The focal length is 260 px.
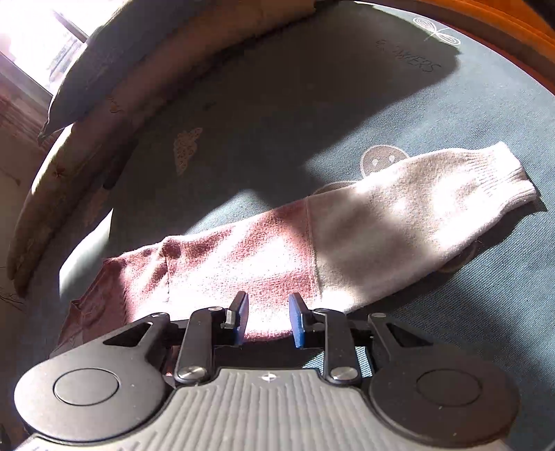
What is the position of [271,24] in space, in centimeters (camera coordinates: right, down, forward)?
(0.3, -51.2, 45.6)

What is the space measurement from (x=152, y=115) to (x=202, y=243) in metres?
0.564

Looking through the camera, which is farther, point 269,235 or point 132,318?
point 132,318

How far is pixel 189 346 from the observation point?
0.070 metres

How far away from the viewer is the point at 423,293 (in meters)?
0.162

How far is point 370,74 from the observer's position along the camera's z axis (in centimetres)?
27.0

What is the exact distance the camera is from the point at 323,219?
0.231 meters

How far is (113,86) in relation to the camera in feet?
1.665

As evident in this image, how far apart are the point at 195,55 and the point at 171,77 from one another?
8.8 centimetres

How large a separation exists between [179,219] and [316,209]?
0.196 m

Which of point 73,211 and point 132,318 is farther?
point 73,211

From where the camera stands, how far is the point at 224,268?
0.266 metres

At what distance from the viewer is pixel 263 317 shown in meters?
0.221

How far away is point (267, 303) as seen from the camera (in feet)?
0.740

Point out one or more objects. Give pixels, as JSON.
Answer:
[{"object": "ribbed cuff", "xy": [503, 177]}]

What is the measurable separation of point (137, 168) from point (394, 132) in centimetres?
52.2

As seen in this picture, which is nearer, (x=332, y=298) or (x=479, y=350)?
(x=479, y=350)

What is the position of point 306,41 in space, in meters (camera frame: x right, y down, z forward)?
(0.070, -0.383, 0.388)
